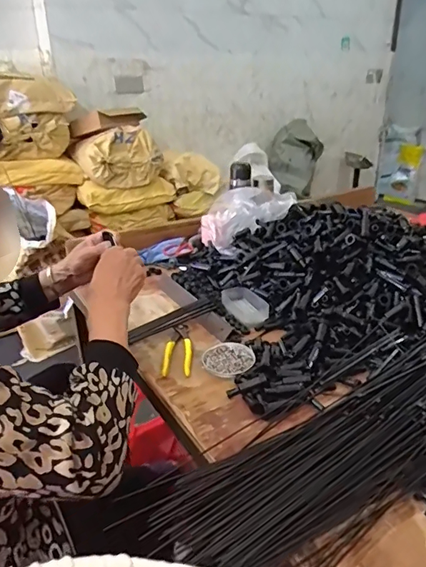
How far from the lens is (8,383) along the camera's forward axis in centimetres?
48.8

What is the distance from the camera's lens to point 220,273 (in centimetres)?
108.4

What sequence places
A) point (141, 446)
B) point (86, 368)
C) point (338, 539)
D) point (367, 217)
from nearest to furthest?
point (338, 539) → point (86, 368) → point (367, 217) → point (141, 446)

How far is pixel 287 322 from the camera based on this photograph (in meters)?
0.896

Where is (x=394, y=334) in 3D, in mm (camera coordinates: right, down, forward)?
(323, 91, 810)

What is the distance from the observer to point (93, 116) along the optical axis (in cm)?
214.9

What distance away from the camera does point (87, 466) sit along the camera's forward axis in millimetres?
492

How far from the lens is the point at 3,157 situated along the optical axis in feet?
6.698

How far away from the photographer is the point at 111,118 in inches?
84.68

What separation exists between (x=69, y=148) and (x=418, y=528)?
2212mm

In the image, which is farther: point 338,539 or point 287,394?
point 287,394

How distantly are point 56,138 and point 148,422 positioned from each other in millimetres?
1472

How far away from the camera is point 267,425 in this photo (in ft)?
2.126

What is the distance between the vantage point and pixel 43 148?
6.961 feet

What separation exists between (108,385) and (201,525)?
0.613ft

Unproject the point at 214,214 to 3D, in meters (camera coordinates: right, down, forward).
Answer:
(0.004, -0.170, 1.119)

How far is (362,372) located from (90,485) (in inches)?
18.58

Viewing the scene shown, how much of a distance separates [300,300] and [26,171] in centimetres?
170.3

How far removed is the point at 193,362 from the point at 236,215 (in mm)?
422

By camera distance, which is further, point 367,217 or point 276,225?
point 276,225

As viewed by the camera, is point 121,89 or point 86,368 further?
point 121,89

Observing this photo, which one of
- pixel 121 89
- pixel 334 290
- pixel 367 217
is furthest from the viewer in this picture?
pixel 121 89

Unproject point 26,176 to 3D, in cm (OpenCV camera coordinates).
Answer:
(-87.7, -50.1, 213.2)
